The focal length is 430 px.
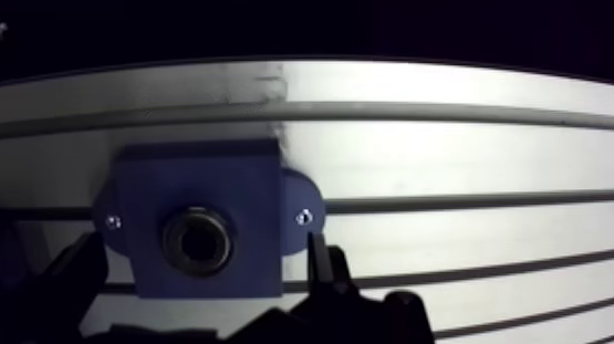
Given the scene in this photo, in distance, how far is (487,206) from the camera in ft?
0.752

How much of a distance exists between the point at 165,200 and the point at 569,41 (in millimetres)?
234

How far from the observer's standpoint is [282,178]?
183 mm

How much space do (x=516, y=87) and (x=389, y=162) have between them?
0.266 feet

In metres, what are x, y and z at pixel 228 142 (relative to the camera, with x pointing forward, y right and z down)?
(0.194, -0.036, -0.014)

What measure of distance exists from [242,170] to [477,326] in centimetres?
20.4

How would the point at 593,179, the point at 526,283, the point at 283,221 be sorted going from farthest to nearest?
the point at 526,283
the point at 593,179
the point at 283,221

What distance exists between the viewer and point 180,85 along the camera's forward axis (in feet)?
0.612

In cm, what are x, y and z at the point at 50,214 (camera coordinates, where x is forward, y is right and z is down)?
(20.7, -14.5, 2.2)

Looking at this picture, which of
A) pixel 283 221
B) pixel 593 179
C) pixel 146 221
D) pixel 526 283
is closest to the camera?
pixel 146 221

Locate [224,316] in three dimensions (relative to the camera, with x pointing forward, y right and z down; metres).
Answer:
(0.237, -0.048, 0.085)

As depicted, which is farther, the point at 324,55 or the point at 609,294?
the point at 609,294

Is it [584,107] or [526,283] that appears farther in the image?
[526,283]

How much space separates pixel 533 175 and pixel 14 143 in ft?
0.951

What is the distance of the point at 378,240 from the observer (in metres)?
0.228

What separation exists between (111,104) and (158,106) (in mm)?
24

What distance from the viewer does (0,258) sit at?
7.39 inches

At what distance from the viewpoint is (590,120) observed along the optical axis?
22.1cm

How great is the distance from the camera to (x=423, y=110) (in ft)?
0.685

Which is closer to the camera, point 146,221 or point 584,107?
point 146,221

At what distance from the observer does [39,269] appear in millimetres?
213

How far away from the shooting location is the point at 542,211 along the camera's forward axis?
0.234m

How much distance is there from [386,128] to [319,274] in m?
0.097
